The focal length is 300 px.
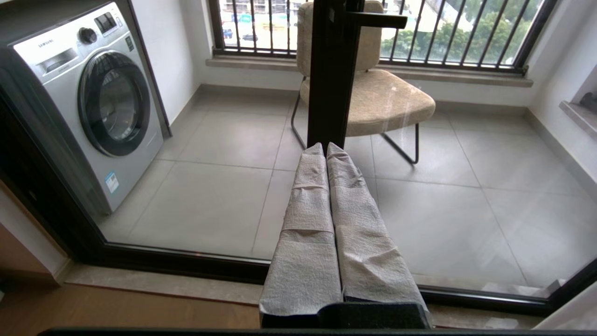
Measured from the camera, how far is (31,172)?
3.324 ft

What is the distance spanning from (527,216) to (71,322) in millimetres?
2085

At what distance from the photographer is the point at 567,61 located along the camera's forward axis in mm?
1895

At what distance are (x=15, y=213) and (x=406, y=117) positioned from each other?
1.648 m

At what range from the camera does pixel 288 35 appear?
7.253ft

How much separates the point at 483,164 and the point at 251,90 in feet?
5.577

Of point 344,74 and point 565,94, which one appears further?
point 565,94

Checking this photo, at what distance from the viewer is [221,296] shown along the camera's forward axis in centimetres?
122.2

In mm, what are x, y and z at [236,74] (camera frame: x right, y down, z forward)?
(-501, -810, 2328)

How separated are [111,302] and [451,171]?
5.962 ft

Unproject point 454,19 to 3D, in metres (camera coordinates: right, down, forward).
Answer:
(1.010, -1.061, 1.988)

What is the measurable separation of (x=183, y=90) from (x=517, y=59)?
7.727 ft

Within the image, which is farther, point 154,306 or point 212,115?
point 212,115

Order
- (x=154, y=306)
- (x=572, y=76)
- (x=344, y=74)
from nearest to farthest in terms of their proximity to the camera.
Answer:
1. (x=344, y=74)
2. (x=154, y=306)
3. (x=572, y=76)

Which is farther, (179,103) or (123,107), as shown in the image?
(179,103)

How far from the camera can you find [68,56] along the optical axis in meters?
1.139

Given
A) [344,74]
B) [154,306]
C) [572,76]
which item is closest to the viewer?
[344,74]

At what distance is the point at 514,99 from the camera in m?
2.169

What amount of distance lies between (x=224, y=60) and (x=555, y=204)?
2.265 meters

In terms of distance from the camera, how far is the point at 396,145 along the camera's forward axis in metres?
1.977

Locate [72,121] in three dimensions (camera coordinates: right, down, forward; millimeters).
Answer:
(-896, -234, 1180)

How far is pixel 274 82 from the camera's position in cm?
234.0

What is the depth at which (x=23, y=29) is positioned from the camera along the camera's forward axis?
3.364ft
